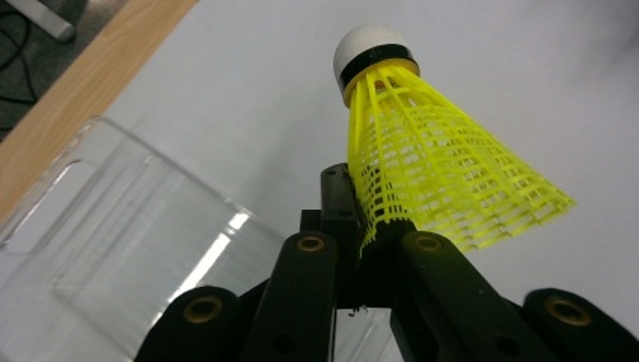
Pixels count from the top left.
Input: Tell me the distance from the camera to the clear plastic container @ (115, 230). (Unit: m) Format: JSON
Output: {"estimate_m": 0.295}
